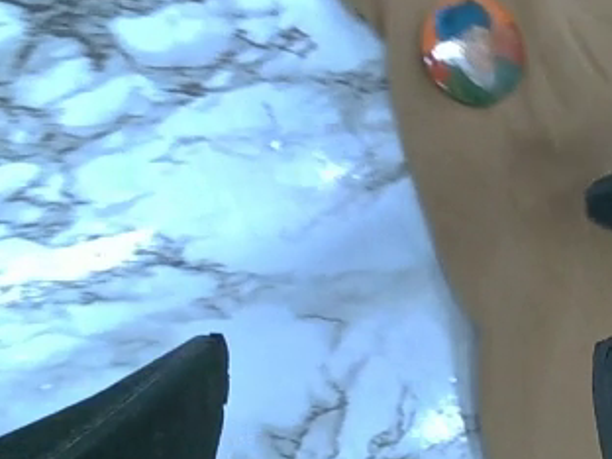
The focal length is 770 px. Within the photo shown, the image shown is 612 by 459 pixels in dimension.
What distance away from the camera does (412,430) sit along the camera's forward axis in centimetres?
28.8

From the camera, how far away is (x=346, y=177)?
0.290 metres

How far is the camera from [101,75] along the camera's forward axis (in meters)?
0.278

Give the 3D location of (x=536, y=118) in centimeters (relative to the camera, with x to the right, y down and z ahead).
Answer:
(9.1, -4.4, 29.4)

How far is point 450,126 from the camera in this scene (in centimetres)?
28.9

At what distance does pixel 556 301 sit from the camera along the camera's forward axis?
0.965 feet

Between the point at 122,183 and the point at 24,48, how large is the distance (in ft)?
0.176

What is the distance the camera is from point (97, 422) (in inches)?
4.14

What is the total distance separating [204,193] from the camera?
28.1 centimetres

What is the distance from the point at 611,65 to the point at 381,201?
4.42 inches

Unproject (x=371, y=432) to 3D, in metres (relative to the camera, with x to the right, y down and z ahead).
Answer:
(0.025, 0.076, 0.286)

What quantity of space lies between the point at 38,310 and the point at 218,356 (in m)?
0.137

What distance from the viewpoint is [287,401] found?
0.281 metres

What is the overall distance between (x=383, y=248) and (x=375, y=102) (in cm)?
5.5

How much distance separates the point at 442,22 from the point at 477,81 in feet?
0.083

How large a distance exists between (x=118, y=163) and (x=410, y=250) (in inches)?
4.26

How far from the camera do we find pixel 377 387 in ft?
0.943

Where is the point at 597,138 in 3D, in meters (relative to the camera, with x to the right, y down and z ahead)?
(0.118, -0.037, 0.299)
